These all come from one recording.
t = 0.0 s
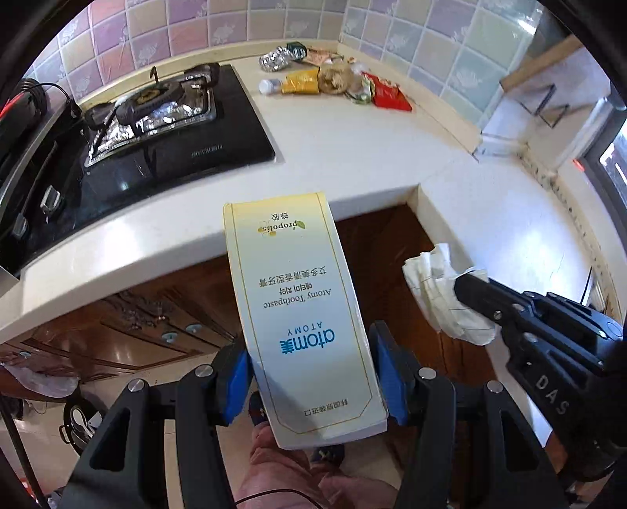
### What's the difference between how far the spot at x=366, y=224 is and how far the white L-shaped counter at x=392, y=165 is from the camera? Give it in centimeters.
8.3 centimeters

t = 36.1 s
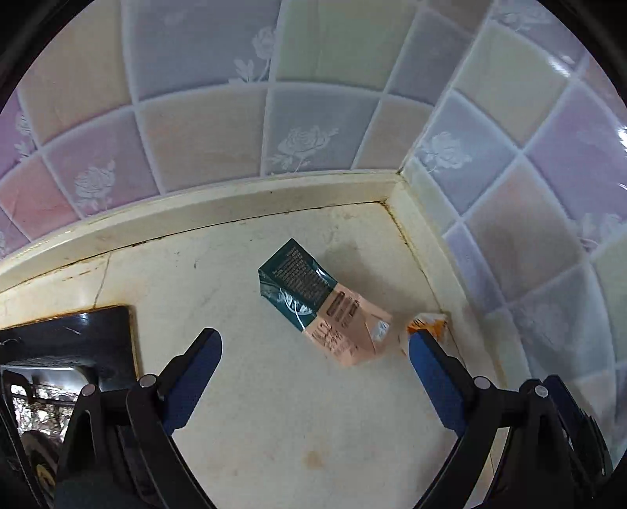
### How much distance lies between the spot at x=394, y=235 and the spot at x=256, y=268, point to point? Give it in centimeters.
17.0 centimeters

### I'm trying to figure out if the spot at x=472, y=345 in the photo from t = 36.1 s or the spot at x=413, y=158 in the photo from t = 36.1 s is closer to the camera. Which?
the spot at x=472, y=345 in the photo from t = 36.1 s

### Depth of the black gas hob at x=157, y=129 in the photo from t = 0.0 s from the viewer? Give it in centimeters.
24.4 centimeters

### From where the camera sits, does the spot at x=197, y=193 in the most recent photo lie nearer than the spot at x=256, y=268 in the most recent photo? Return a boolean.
true

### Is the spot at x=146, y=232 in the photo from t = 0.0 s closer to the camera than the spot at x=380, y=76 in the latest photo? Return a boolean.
false

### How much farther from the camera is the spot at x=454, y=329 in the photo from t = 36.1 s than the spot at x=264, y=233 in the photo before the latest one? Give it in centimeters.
10.9 centimeters

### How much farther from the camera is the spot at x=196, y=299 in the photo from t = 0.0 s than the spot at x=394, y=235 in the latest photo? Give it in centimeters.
7.5 centimeters

